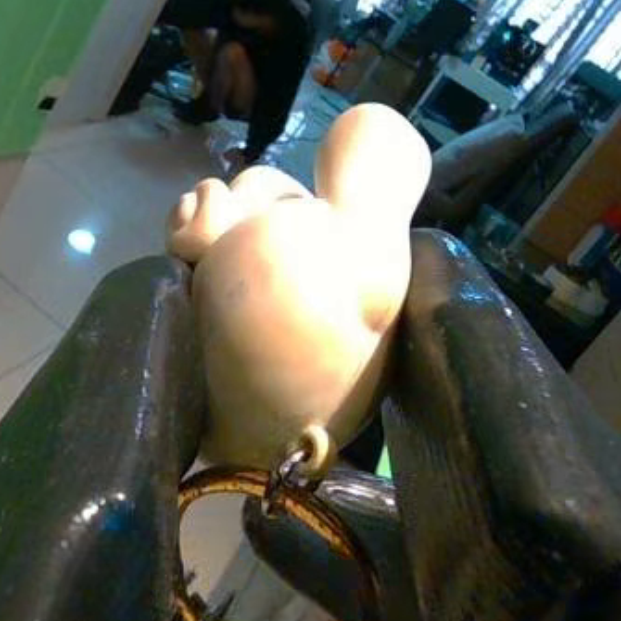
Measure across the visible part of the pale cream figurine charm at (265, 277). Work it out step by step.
True size ≈ 2.4 cm
Edges: (189, 263), (402, 303)
Size in pixels = √((402 − 189)² + (303 − 263)²) = 217 px
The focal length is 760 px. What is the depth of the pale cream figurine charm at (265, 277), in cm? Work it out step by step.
Depth = focal length × true size / size in pixels = 760 × 2.4 / 217 = 8.4 cm
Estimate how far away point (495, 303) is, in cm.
7.8
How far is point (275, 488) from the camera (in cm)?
7.6
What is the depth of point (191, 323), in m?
0.080
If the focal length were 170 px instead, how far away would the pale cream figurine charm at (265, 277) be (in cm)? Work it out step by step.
Depth = focal length × true size / size in pixels = 170 × 2.4 / 217 = 1.9 cm
